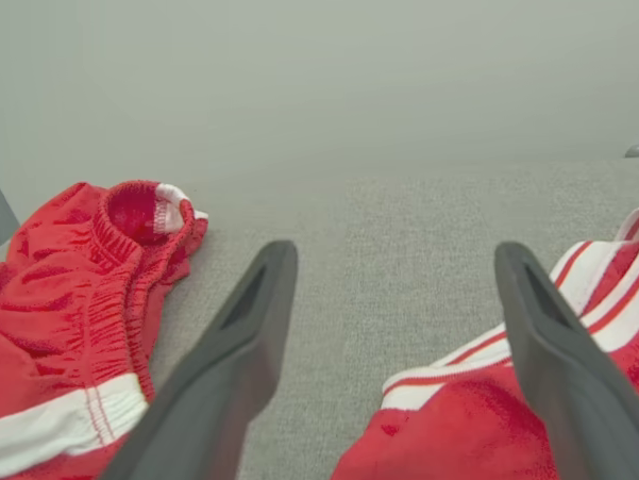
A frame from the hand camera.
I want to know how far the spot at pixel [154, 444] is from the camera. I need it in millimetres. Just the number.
70
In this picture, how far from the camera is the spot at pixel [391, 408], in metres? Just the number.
0.20
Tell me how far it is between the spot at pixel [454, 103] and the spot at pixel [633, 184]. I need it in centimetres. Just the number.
35
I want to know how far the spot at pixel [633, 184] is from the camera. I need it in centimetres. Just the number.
33
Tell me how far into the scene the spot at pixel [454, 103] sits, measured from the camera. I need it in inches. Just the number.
26
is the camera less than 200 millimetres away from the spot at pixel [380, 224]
No.
